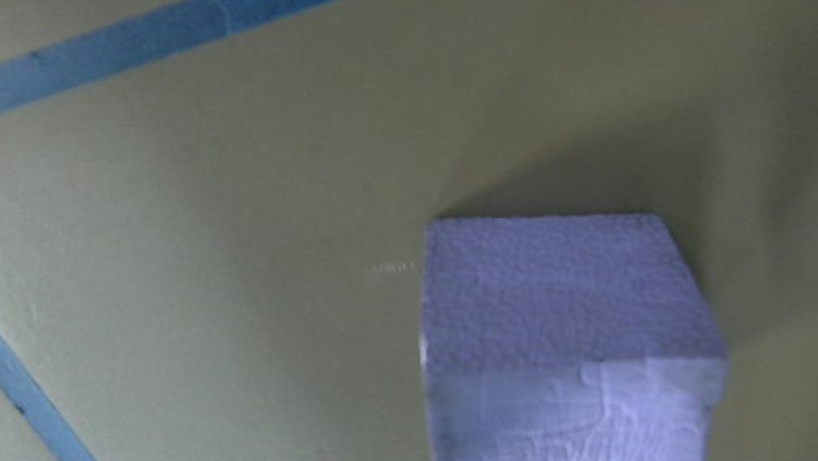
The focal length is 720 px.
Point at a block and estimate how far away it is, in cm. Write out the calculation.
Location: (566, 397)
Endpoints: (426, 404), (722, 385)
Apparent size = √((722 − 426)² + (404 − 385)²) = 297 px
Real size ≈ 5.6 cm
Depth = focal length × real size ÷ apparent size = 720 × 5.6 ÷ 297 = 13.6 cm
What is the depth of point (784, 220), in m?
0.193
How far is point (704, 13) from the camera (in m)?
0.167
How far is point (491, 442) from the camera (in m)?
0.142
